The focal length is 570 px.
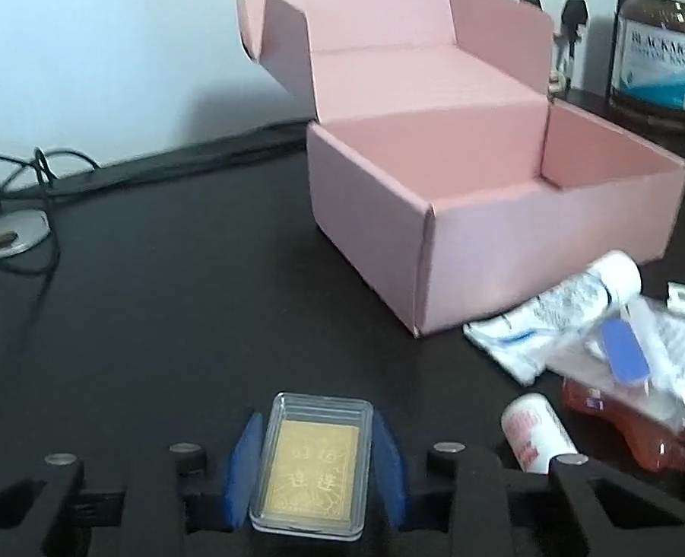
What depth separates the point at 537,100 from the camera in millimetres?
345

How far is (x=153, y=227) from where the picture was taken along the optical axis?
323 mm

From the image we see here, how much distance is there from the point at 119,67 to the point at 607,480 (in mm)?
435

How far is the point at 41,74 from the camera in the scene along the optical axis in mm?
372

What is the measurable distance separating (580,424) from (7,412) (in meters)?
0.219

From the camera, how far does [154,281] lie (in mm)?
273

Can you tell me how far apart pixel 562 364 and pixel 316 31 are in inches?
11.54

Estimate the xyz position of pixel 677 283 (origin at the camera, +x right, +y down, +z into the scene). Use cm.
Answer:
(18.5, 0.2, 27.5)

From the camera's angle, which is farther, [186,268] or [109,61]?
[109,61]

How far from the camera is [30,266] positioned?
11.15 inches

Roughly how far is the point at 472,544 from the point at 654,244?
26.8cm

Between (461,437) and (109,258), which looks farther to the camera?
(109,258)

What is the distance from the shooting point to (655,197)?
26.0cm

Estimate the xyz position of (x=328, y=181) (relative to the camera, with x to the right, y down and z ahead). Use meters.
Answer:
(-0.007, -0.048, 0.279)

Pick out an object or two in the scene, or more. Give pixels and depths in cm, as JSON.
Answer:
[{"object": "open pink box", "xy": [498, 202], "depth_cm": 21.6}, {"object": "gold card", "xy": [313, 465], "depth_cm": 13.5}]

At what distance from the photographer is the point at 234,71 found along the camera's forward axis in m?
0.453

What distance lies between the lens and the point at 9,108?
0.370 metres

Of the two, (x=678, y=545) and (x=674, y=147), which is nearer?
(x=678, y=545)
